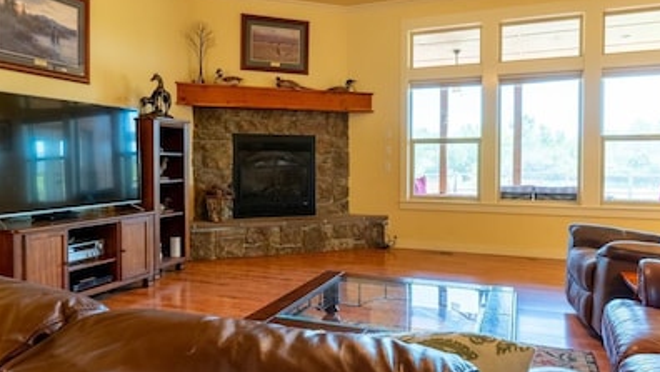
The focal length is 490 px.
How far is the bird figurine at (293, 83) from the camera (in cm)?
557.4
